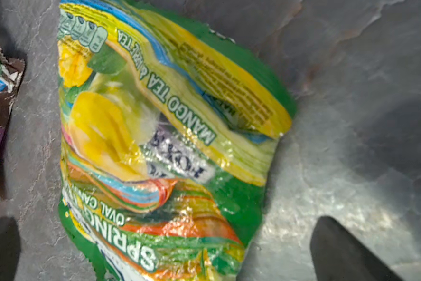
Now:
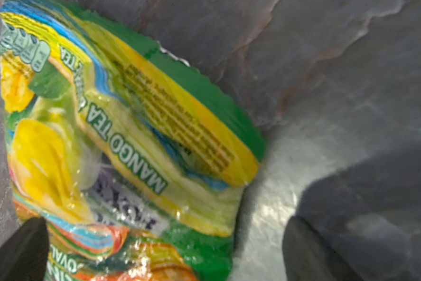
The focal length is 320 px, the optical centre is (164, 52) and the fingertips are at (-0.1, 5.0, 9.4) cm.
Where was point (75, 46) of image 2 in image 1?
[133, 29]
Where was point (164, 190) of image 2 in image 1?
[213, 142]
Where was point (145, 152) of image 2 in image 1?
[198, 111]
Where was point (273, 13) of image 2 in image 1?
[303, 3]
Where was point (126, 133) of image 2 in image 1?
[181, 96]
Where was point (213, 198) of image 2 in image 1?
[254, 149]
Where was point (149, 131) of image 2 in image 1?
[200, 95]
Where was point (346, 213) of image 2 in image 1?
[362, 165]
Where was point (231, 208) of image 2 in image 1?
[267, 157]
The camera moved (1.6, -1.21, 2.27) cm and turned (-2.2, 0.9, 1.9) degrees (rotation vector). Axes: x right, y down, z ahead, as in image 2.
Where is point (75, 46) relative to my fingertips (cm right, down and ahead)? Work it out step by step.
In image 1: (133, 29)
Lens distortion: small
With the camera's turn undone = (133, 29) rotated by (2.2, -0.9, -1.9) degrees = (127, 18)
Disparity in x = 127 - 75 = 52 px
Pixels from centre = 127 - 164 = -37 px
Depth = (focal length * move right - pixels from centre * move ahead) / disparity = (320 * 1.6 - (-37) * 2.27) / 52 = (512 - (-83.99)) / 52 = 595.99 / 52 = 11.5 cm
Right of the camera = (x - centre x) * depth / focal length = (75 - 164) * 11.5 / 320 = -3.2 cm
Down from the camera = (y - centre y) * depth / focal length = (46 - 52) * 11.5 / 320 = -0.2 cm
Offset = (right, down, depth) - fingertips = (-3.2, -0.2, 11.5) - (-0.1, 5.0, 9.4) = (-3.1, -5.2, 2.1) cm
Between the fingers? no
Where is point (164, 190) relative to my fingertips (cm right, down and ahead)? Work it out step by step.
In image 1: (213, 142)
Lens distortion: small
With the camera's turn undone = (213, 142) rotated by (2.2, -0.9, -1.9) degrees = (210, 127)
Disparity in y = 127 - 190 = -63 px
Pixels from centre = 127 - 52 = 75 px
Depth = (focal length * move down - pixels from centre * move ahead) / disparity = (320 * (-1.21) - 75 * 2.27) / (-63) = (-387.2 - 170.25) / (-63) = -557.45 / (-63) = 8.8 cm
Right of the camera: about 0.0 cm
Down from the camera: about 3.6 cm
Offset = (right, down, depth) - fingertips = (0.0, 3.6, 8.8) - (-0.1, 5.0, 9.4) = (0.1, -1.4, -0.6) cm
Between the fingers? maybe
